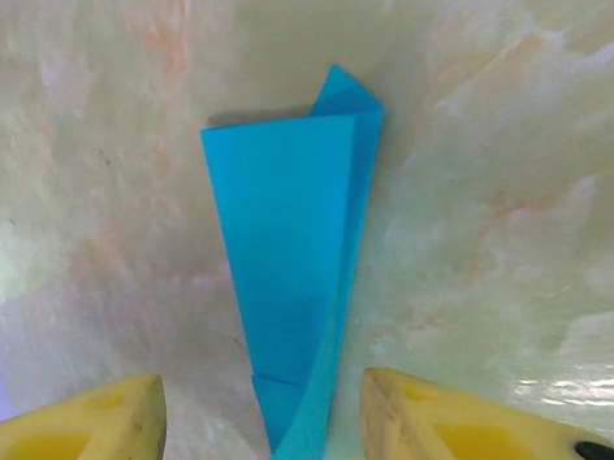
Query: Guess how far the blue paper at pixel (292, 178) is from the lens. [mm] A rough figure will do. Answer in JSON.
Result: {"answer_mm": 165}
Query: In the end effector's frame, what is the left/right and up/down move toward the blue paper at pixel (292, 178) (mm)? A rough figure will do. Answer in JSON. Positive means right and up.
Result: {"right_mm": 11, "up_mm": 9}
